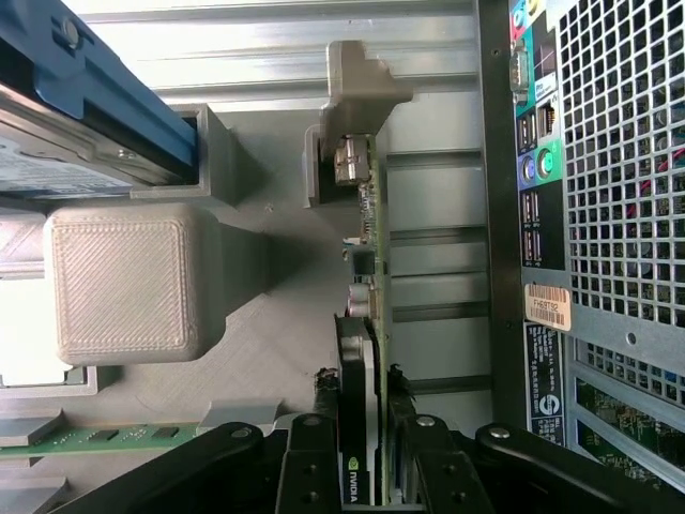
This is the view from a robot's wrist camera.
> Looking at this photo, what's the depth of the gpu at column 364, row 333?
14.6 cm.
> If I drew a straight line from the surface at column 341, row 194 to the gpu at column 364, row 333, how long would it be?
7.9 cm.
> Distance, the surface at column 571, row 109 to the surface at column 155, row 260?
15.7 cm.
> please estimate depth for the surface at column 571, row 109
15.8 cm.
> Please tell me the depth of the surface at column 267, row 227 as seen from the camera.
21.4 cm.
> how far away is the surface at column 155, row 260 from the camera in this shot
7.3 cm.
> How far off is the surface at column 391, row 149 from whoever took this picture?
21.9 cm.
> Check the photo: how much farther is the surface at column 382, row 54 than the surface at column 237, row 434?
12.1 cm.
